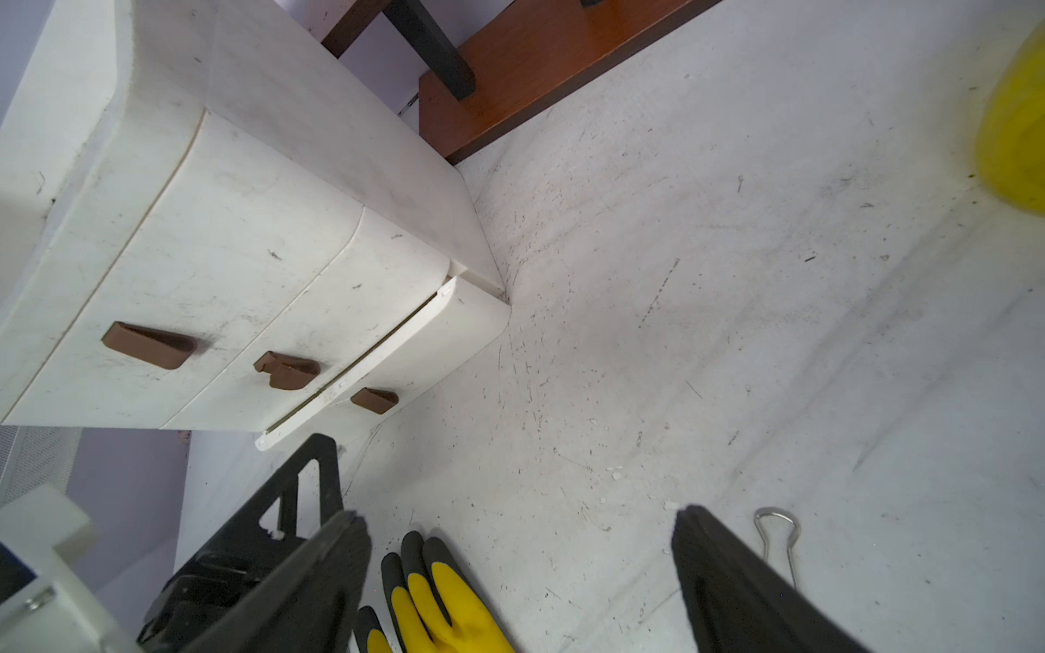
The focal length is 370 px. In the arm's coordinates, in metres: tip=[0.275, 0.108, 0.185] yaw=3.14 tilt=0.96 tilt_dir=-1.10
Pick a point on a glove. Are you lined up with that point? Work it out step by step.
Glove: pixel (448, 613)
Where the gripper would land, going straight down: (665, 491)
Gap right in the image ≈ -0.159 m
Gap up in the image ≈ -0.082 m
Image right, in the arm's axes = (cos(yaw), sin(yaw)) = (cos(3.14), sin(3.14)) = (-1.000, 0.002)
Image up, in the arm's axes = (-sin(yaw), cos(yaw)) = (-0.002, -1.000)
Move = gap right × image right + gap up × image up = -0.159 × (-1.000, 0.002) + (-0.082) × (-0.002, -1.000) = (0.159, 0.082) m
New position = tip + move = (0.275, 0.108) + (0.159, 0.082) = (0.434, 0.190) m
Distance to move = √(0.159² + 0.082²) = 0.179 m
Lined up (within 0.02 m)? 0.179 ≥ 0.02, so no
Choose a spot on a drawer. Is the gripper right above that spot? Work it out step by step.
Drawer: pixel (386, 273)
Where the gripper would land, going straight down: (665, 491)
Gap right in the image ≈ -0.129 m
Gap up in the image ≈ 0.122 m
Image right, in the arm's axes = (cos(yaw), sin(yaw)) = (cos(3.14), sin(3.14)) = (-1.000, 0.002)
Image up, in the arm's axes = (-sin(yaw), cos(yaw)) = (-0.002, -1.000)
Move = gap right × image right + gap up × image up = -0.129 × (-1.000, 0.002) + 0.122 × (-0.002, -1.000) = (0.129, -0.122) m
New position = tip + move = (0.275, 0.108) + (0.129, -0.122) = (0.404, -0.014) m
Distance to move = √(0.129² + (-0.122)²) = 0.178 m
Lined up (within 0.02 m)? 0.178 ≥ 0.02, so no
